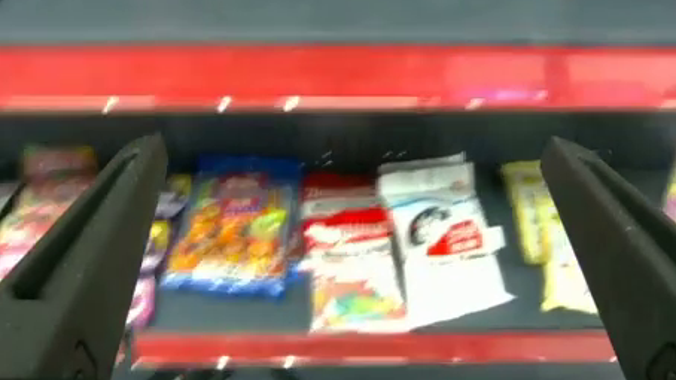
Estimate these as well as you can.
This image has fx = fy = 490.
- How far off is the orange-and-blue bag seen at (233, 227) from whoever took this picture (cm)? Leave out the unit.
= 68.6
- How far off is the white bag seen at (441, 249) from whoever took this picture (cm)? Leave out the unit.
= 66.2
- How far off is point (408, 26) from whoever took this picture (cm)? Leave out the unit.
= 32.8
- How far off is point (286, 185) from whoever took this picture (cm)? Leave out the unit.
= 74.0
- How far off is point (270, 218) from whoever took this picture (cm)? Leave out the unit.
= 69.7
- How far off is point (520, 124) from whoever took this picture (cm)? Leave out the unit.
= 76.4
